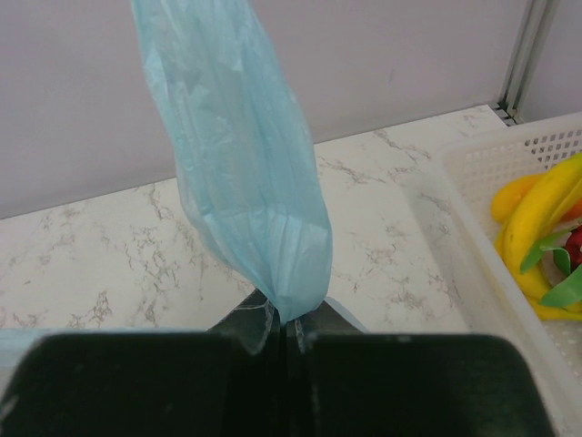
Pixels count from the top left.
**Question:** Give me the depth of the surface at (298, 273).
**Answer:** about 8.1 centimeters

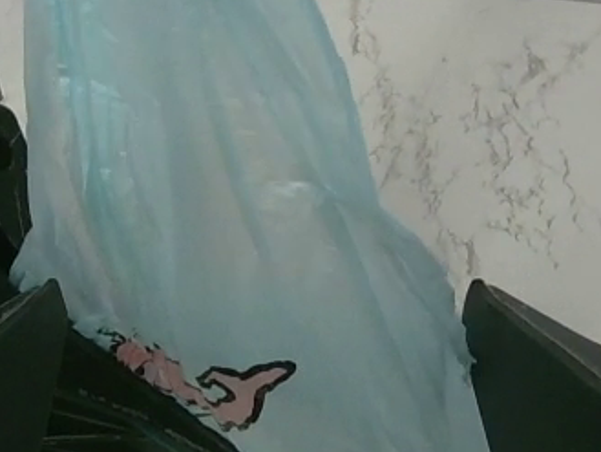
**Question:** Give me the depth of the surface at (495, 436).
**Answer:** about 13.6 centimeters

